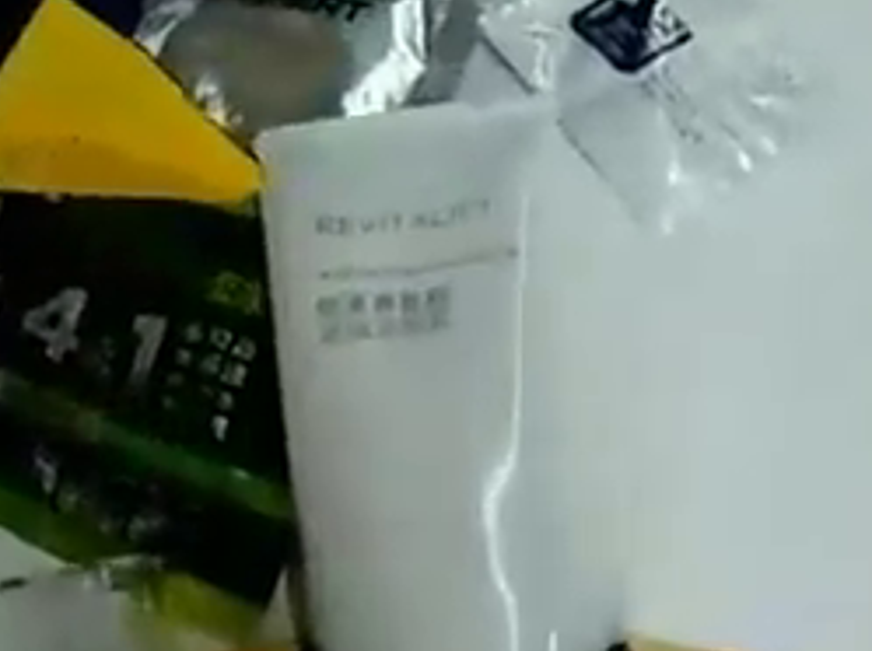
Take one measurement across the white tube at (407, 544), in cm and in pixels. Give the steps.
True size ≈ 4.2 cm
Opposite edges: (306, 555), (567, 528)
Size in the image = √((567 − 306)² + (555 − 528)²) = 262 px
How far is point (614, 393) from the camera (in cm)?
13.6
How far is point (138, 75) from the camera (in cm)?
8.9
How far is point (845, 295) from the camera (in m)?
0.142
